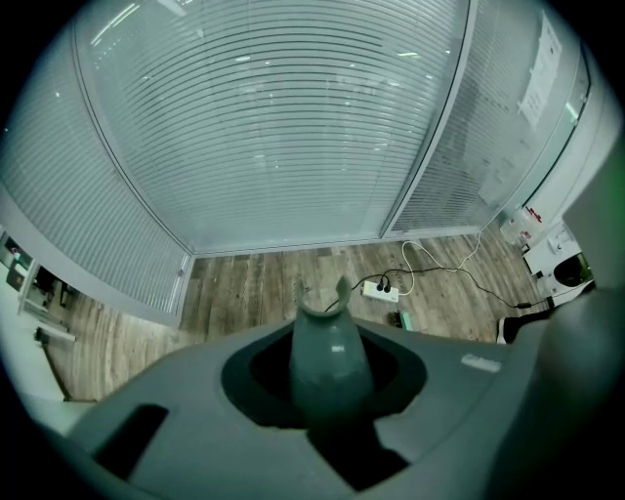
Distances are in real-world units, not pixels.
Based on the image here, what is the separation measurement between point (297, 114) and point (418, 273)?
1.07 meters

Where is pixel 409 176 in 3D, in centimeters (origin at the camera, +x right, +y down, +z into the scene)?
(45.5, -34.7, 59.3)

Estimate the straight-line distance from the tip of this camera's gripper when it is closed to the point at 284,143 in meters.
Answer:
0.55

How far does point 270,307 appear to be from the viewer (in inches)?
28.83

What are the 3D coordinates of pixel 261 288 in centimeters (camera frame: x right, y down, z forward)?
(-29.9, 22.5, 78.8)

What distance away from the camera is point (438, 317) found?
26.95 inches

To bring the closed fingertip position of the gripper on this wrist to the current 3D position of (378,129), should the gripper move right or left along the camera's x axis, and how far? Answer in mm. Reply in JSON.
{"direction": "right", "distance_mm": 224}

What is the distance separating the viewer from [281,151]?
47.1 cm

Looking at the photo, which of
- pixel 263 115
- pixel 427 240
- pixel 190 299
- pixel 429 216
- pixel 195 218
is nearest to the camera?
pixel 263 115

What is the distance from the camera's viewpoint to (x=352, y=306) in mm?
745

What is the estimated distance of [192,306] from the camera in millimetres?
696

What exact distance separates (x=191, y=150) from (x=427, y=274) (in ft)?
4.61

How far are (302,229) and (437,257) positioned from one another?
1023 mm

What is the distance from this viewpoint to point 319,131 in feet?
1.39

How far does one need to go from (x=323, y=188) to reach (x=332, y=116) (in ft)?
0.98

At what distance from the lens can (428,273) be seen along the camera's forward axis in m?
0.86

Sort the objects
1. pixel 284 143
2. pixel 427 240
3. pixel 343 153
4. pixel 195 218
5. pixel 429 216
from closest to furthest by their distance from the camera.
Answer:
pixel 284 143 < pixel 343 153 < pixel 195 218 < pixel 429 216 < pixel 427 240

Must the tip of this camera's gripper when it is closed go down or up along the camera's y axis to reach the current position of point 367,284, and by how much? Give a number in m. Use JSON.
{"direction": "down", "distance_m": 0.148}

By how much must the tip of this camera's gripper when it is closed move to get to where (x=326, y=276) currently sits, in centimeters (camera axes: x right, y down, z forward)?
(6.2, 11.1, 73.2)

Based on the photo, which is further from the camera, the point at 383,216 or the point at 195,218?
the point at 383,216

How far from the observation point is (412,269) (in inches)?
34.56

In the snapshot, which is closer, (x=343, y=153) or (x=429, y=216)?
(x=343, y=153)

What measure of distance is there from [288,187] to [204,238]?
0.62m

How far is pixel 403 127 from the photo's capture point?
41.3cm

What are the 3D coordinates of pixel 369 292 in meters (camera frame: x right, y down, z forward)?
(0.300, 0.239, 0.758)

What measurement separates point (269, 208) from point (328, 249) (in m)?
0.46
